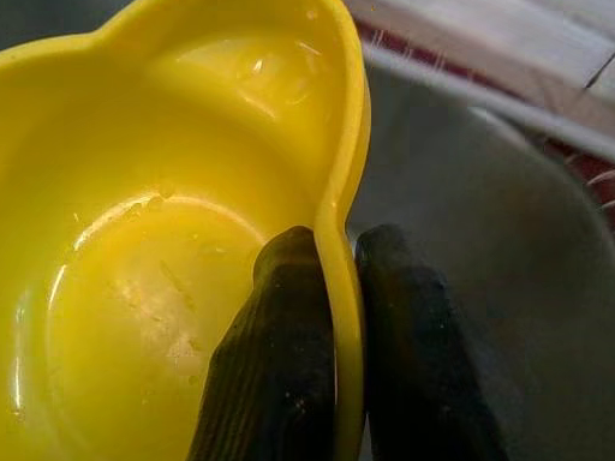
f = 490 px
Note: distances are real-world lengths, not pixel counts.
- point (294,121) → point (447,9) length: 10.4 in
- point (142,202) / point (585,63) distance: 13.0 in
- farther from viewpoint point (447,9) vs point (294,121): Point (447,9)
- deeper of point (142,202) and point (585,63): Point (585,63)
